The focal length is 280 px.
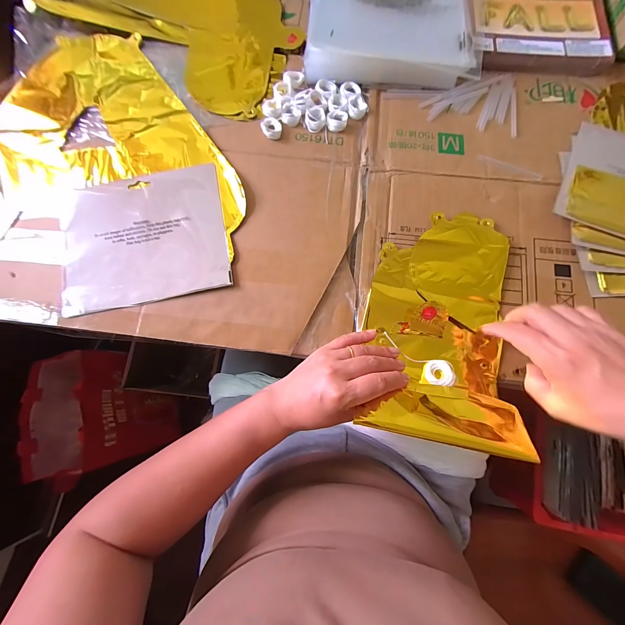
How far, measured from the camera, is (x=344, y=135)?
380 mm

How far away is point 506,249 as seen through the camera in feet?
1.08

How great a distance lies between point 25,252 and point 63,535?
324 mm

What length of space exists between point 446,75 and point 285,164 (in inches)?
9.65

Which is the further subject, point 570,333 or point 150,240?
point 150,240

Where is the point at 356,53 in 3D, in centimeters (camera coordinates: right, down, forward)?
(5.8, -34.0, 37.2)

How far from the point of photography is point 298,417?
0.27m

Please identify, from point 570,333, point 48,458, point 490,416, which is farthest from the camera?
point 48,458

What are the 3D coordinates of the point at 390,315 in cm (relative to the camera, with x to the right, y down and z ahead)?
(9.0, 0.3, 32.6)

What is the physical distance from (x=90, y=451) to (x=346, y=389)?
727mm

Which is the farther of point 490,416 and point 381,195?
point 381,195

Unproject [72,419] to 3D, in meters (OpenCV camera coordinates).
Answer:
(-0.649, 0.288, 0.767)

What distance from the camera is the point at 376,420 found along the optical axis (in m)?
0.25

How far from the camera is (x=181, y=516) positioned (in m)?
0.26

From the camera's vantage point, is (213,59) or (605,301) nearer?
(605,301)

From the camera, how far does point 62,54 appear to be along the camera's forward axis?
1.392 ft

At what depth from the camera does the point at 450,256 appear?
332mm

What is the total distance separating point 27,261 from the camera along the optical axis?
34.8 cm

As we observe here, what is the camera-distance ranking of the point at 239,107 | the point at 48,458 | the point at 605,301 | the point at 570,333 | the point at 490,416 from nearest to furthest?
the point at 570,333, the point at 490,416, the point at 605,301, the point at 239,107, the point at 48,458

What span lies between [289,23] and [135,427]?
94.7cm

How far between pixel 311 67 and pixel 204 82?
151 millimetres

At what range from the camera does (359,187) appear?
14.19 inches

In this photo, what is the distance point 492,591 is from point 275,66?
150.6cm
